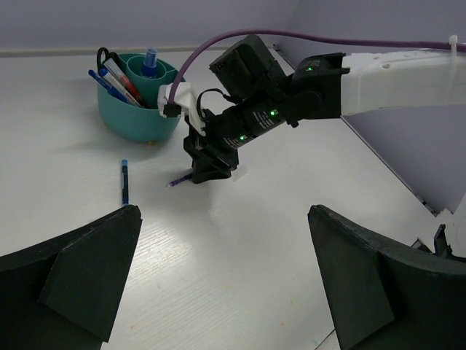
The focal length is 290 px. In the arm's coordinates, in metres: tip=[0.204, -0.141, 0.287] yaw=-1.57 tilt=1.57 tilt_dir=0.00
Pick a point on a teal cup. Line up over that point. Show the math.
Teal cup: pixel (138, 124)
Where the gripper would land: (154, 326)
Error right in the picture ≈ -0.081 m
Error up in the picture ≈ 0.278 m
Picture right, in the arm's axes = (cos(yaw), sin(yaw)) = (cos(-1.57), sin(-1.57)) = (0.001, -1.000)
Picture up, in the arm's axes = (-sin(yaw), cos(yaw)) = (1.000, 0.001)
Move = error right * picture right + error up * picture up = -0.081 * (0.001, -1.000) + 0.278 * (1.000, 0.001) = (0.278, 0.081) m
New position = tip + move = (0.204, -0.141) + (0.278, 0.081) = (0.482, -0.060) m
Length of the move = sqrt(0.278^2 + 0.081^2) = 0.290 m
Lined up before moving (within 0.02 m)? 0.290 >= 0.02, so no
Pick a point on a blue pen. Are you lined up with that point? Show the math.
Blue pen: pixel (97, 78)
Where the gripper would land: (154, 326)
Error right in the picture ≈ -0.144 m
Error up in the picture ≈ 0.283 m
Picture right, in the arm's axes = (cos(yaw), sin(yaw)) = (cos(-1.57), sin(-1.57)) = (0.001, -1.000)
Picture up, in the arm's axes = (-sin(yaw), cos(yaw)) = (1.000, 0.001)
Move = error right * picture right + error up * picture up = -0.144 * (0.001, -1.000) + 0.283 * (1.000, 0.001) = (0.283, 0.144) m
New position = tip + move = (0.204, -0.141) + (0.283, 0.144) = (0.487, 0.003) m
Length of the move = sqrt(0.283^2 + 0.144^2) = 0.318 m
Lined up (within 0.02 m)? 0.318 >= 0.02, so no
